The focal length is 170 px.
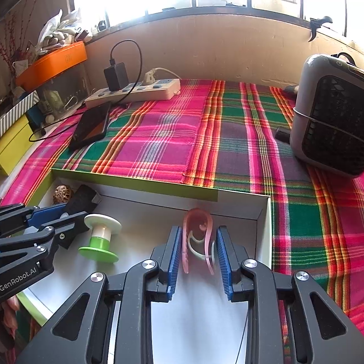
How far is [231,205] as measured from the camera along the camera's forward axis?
0.13 metres

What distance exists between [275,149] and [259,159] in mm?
30

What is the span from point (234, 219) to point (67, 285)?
6.63 inches

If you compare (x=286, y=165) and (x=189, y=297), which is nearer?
(x=189, y=297)

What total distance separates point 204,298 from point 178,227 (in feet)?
0.18

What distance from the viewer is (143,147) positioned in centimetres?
22.0

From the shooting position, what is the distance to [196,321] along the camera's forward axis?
91 millimetres

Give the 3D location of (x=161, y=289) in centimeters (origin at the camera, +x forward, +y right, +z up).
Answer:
(6.4, -1.0, -4.7)

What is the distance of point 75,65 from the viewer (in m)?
0.37

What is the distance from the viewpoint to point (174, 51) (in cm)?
37.7

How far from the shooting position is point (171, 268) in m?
0.08

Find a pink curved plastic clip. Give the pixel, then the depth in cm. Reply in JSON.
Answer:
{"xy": [198, 238], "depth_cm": 11.8}

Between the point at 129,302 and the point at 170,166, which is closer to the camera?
the point at 129,302

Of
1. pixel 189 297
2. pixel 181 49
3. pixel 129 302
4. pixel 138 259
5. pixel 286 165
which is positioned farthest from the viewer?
pixel 181 49

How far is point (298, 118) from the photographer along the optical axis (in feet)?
0.47

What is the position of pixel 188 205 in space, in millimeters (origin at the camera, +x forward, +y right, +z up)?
(142, 6, -20)

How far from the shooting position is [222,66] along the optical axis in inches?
14.87

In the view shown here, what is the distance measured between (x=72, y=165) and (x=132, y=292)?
23.6 cm
